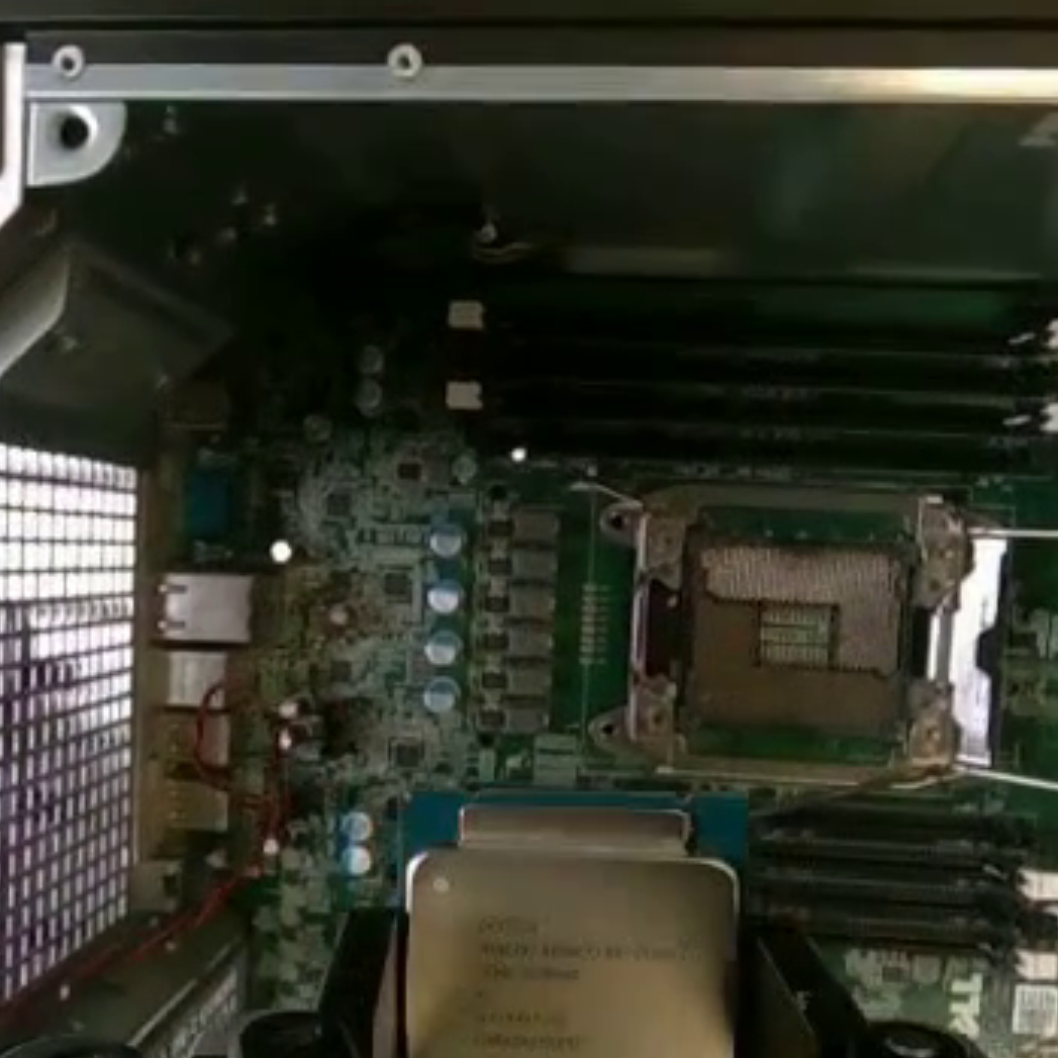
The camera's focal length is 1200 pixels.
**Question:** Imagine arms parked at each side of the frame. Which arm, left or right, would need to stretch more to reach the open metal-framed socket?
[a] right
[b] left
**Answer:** [b] left

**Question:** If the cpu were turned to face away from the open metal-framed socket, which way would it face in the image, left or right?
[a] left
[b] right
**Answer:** [a] left

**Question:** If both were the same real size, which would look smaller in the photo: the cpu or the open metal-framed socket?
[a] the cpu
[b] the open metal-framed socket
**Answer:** [b] the open metal-framed socket

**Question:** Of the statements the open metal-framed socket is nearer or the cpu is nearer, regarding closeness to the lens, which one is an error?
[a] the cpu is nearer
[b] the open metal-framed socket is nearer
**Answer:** [b] the open metal-framed socket is nearer

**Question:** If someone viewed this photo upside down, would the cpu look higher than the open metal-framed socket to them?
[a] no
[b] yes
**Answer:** [b] yes

